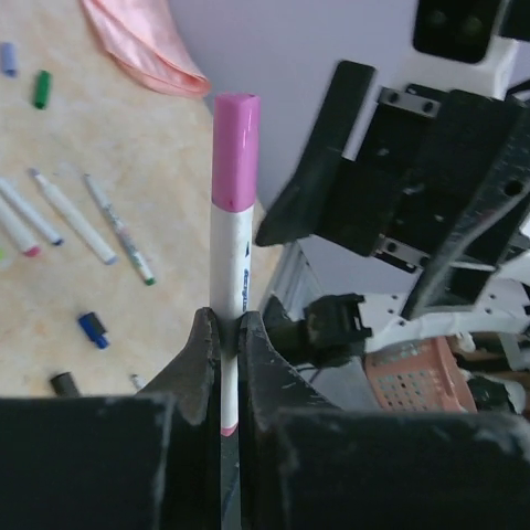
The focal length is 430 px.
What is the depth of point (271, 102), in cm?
76.1
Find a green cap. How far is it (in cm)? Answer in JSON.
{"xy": [42, 88], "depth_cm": 41.2}
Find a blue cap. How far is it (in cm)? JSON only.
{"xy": [6, 50], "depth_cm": 39.2}
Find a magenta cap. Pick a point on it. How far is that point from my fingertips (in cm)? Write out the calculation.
Where the fingertips would meet: at (233, 321), depth ~ 14.9 cm
Magenta cap: at (236, 116), depth ~ 10.1 cm
Forward = object depth - fingertip depth = 10.1 - 14.9 = -4.8 cm
Right of the fingertips ~ 0.0 cm
Down from the fingertips ~ -5.4 cm
Straight-line distance = sqrt(forward**2 + right**2 + down**2) = sqrt((-4.8)**2 + 0.0**2 + (-5.4)**2) = 7.2 cm
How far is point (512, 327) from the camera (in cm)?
51.2
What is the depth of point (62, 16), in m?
0.483
